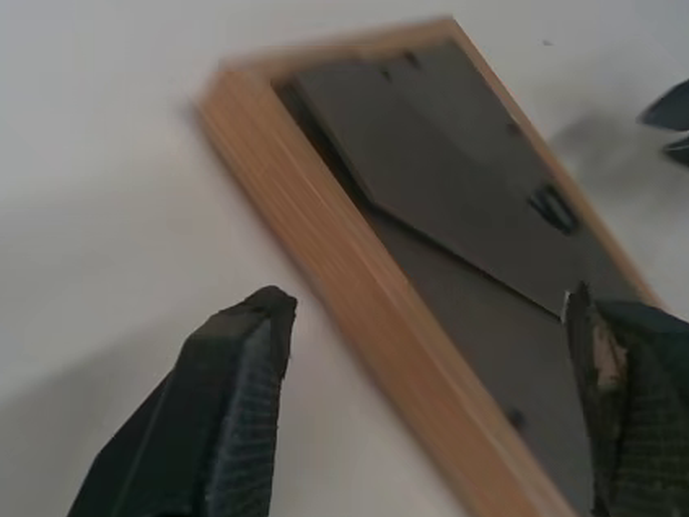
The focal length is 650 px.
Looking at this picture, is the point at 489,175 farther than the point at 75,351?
Yes

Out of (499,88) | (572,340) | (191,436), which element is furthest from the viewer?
(499,88)

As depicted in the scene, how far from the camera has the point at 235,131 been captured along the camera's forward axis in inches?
6.58

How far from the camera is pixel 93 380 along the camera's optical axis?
5.03 inches

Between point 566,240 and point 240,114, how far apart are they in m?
0.119

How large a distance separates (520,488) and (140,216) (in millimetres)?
110

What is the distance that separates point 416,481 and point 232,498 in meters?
0.100

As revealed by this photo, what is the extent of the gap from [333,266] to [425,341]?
30 millimetres

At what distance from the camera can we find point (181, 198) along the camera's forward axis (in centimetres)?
16.0

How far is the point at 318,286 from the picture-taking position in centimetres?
16.8

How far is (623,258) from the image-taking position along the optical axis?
0.788ft

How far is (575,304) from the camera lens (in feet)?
0.325

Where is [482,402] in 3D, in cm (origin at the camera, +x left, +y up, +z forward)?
(-3.4, -3.5, 15.6)

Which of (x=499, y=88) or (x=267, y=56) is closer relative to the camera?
(x=267, y=56)

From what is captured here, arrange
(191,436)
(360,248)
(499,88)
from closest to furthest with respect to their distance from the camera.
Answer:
(191,436), (360,248), (499,88)

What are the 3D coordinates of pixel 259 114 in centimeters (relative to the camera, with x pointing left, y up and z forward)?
(2.1, 3.6, 16.1)

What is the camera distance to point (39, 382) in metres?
0.122

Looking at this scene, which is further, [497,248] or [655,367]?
[497,248]

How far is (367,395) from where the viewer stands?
0.539ft

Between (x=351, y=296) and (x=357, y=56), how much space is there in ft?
0.250

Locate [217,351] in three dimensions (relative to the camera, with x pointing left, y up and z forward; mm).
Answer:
(15, -11, 79)

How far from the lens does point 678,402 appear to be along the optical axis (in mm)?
67

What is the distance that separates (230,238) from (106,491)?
10.3 cm
